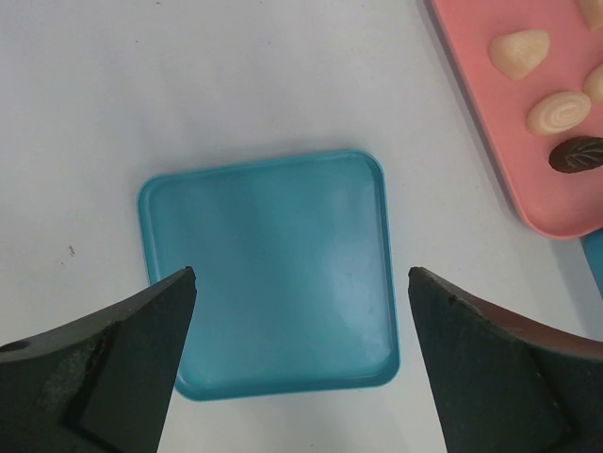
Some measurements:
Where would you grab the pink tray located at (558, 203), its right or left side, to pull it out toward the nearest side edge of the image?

Right

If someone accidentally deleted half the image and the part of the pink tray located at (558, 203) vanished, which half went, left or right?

Right

